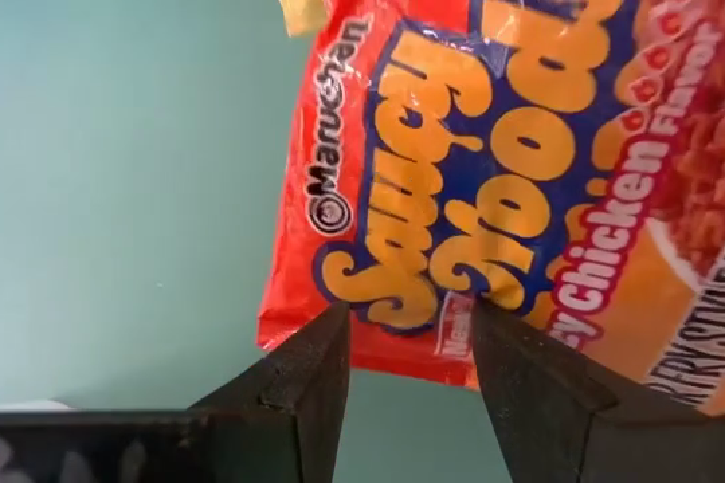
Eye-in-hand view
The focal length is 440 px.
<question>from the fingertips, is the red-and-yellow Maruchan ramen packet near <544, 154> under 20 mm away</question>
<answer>no</answer>
